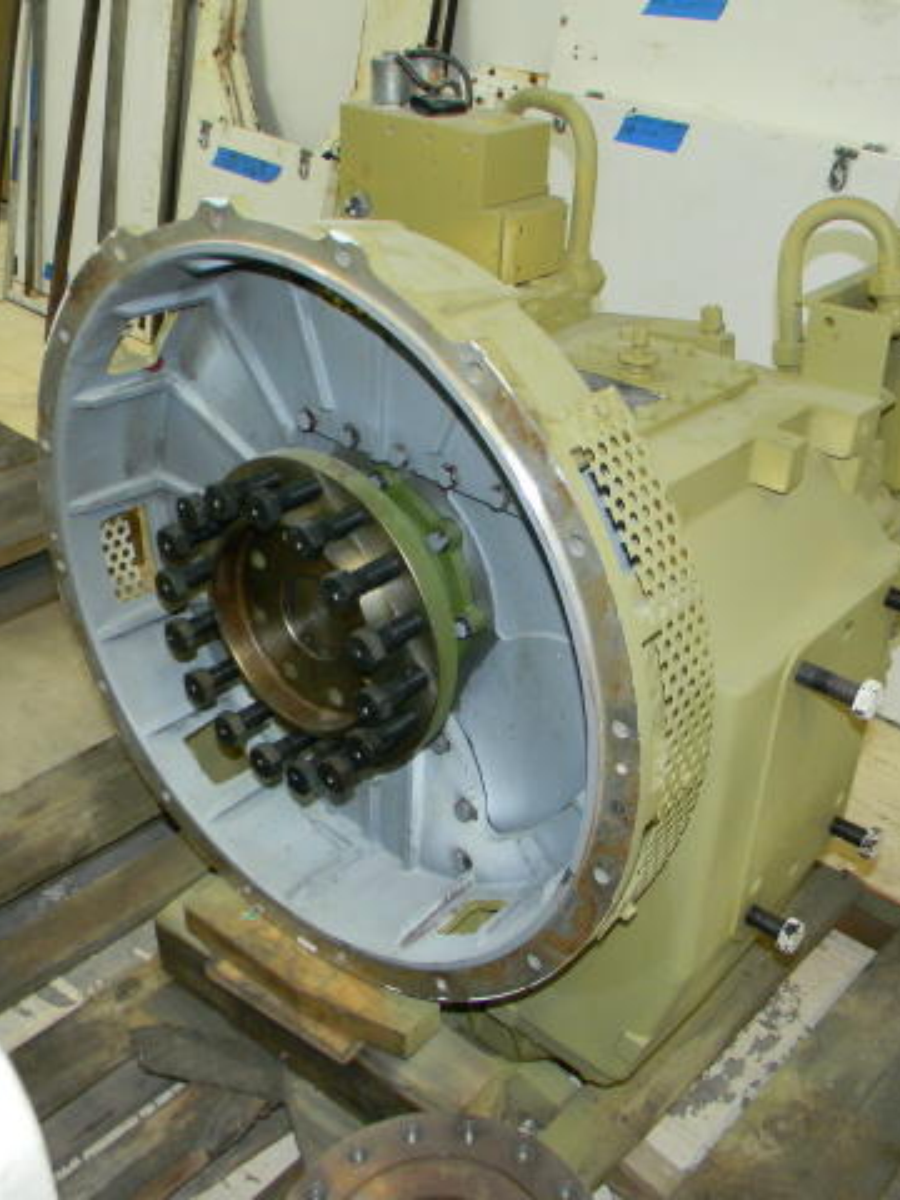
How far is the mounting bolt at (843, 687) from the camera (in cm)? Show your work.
Edges: (794, 678), (881, 702)
Real span: about 8.7 cm
Span in pixels = sqrt((881 - 794)^2 + (702 - 678)^2) = 90 px
Focal length: about 1290 px
Distance = focal length * real span / span in pixels = 1290 * 8.7 / 90 = 124.7 cm
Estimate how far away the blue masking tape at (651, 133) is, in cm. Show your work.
Edges: (619, 126), (685, 139)
Real span: about 12.4 cm
Span in pixels = sqrt((685 - 619)^2 + (139 - 126)^2) = 67 px
Distance = focal length * real span / span in pixels = 1290 * 12.4 / 67 = 238.7 cm
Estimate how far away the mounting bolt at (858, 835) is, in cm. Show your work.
Edges: (830, 828), (878, 847)
Real span: about 6.3 cm
Span in pixels = sqrt((878 - 830)^2 + (847 - 828)^2) = 52 px
Distance = focal length * real span / span in pixels = 1290 * 6.3 / 52 = 156.3 cm
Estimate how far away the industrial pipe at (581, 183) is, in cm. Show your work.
Edges: (530, 86), (596, 269)
Real span: about 17.7 cm
Span in pixels = sqrt((596 - 530)^2 + (269 - 86)^2) = 195 px
Distance = focal length * real span / span in pixels = 1290 * 17.7 / 195 = 117.1 cm
